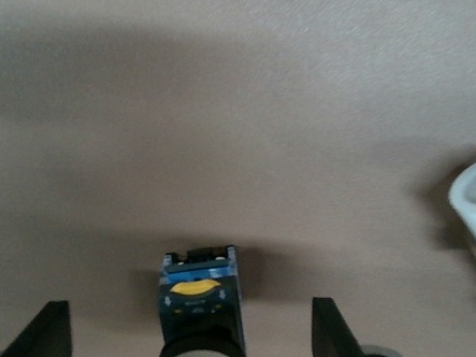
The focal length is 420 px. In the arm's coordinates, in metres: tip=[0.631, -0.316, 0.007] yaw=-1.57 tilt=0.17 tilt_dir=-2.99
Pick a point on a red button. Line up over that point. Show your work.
Red button: pixel (199, 318)
Where the gripper would land: (194, 283)
Error right in the image ≈ 0.003 m
Error up in the image ≈ 0.012 m (measured in the arm's xy plane; from this camera angle, the point appears below the landing spot)
Image right, in the arm's axes = (cos(yaw), sin(yaw)) = (cos(-1.57), sin(-1.57)) = (0.001, -1.000)
Image up, in the arm's axes = (-sin(yaw), cos(yaw)) = (1.000, 0.001)
Move = error right × image right + error up × image up = 0.003 × (0.001, -1.000) + 0.012 × (1.000, 0.001) = (0.012, -0.003) m
New position = tip + move = (0.631, -0.316) + (0.012, -0.003) = (0.643, -0.319) m
Length of the move = √(0.012² + (-0.003)²) = 0.012 m
Already lined up (within 0.02 m)? 0.012 < 0.02, so yes
